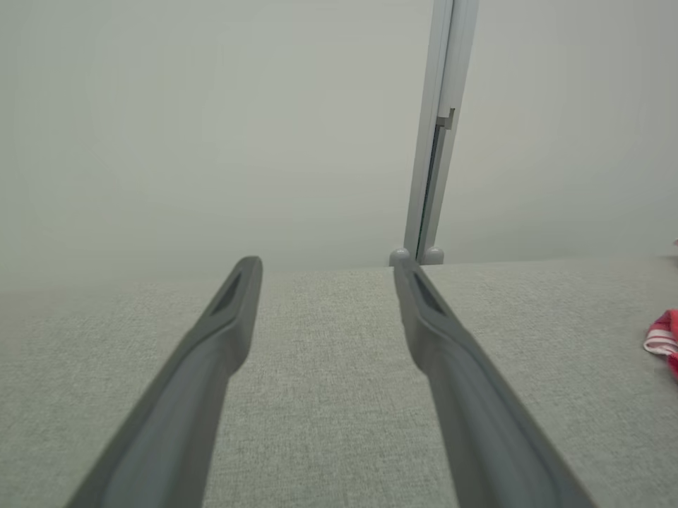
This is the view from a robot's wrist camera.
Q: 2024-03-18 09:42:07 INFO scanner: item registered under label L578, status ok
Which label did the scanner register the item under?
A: The item was registered under label L578.
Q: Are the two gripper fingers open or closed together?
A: The two fingers are open, with a gap between them.
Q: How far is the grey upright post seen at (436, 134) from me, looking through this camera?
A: ~62.3 cm.
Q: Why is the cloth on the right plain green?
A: It isn't; it's red with white stripes.
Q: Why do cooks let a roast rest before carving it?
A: Resting helps the meat hold on to its juices when it is cut.
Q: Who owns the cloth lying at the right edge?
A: The photo can't tell me that.
